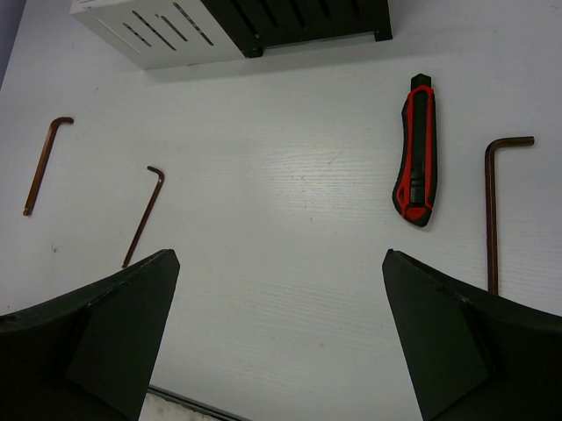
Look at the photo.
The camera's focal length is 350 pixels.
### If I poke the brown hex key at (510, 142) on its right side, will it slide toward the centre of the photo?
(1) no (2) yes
2

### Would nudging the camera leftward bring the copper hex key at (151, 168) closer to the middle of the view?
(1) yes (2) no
1

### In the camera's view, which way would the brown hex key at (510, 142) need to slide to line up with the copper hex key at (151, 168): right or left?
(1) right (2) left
2

